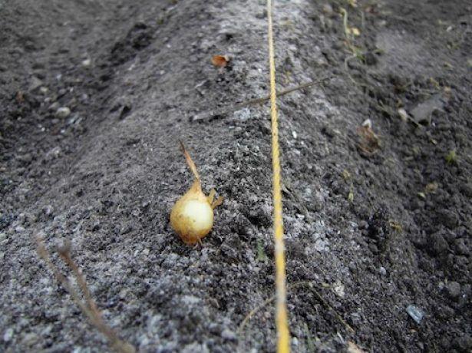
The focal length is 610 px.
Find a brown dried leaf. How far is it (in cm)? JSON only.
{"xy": [368, 140], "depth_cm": 41.4}
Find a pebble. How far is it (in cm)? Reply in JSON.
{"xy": [427, 109], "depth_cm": 45.1}
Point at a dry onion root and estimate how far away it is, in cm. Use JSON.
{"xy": [193, 209], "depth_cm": 30.1}
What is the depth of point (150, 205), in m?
0.334
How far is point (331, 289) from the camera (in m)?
0.323
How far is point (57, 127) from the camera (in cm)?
45.6
